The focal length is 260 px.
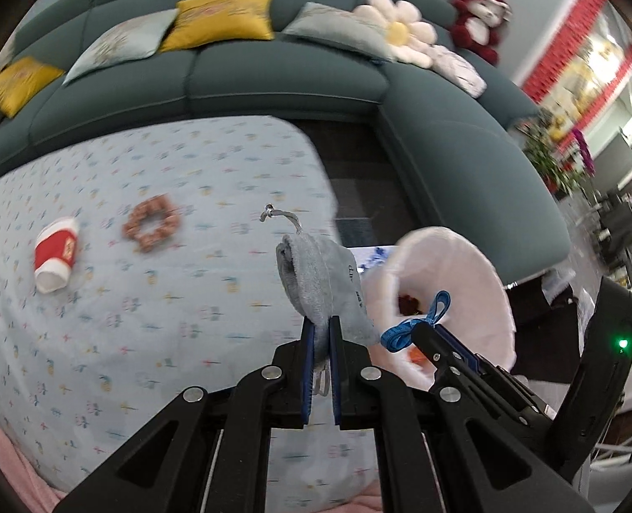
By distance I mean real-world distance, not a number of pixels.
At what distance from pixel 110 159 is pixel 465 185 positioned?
0.779m

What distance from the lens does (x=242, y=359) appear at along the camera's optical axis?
0.235 metres

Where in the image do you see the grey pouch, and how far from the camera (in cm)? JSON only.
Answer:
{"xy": [320, 277], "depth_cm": 13.4}

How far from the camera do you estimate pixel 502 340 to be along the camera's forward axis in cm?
30.7

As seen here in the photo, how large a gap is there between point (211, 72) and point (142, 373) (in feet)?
2.677

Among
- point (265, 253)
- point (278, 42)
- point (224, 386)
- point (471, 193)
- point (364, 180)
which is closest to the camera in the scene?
point (224, 386)

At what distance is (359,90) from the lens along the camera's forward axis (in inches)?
30.09

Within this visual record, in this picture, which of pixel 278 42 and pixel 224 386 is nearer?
pixel 224 386

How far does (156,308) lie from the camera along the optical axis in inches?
9.24

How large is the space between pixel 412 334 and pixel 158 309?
24.9 centimetres

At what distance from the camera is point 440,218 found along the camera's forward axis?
611 millimetres

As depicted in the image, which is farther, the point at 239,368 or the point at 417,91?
the point at 417,91

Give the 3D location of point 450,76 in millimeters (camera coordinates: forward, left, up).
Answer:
(966, -705, 956)

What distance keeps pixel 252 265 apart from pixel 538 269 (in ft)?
2.773

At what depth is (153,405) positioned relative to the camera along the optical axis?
187 mm

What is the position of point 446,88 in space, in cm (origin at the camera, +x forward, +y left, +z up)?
(88.4, -60.1, 78.3)

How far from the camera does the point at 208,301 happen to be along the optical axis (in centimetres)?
25.3

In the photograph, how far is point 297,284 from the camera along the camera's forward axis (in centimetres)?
13.1
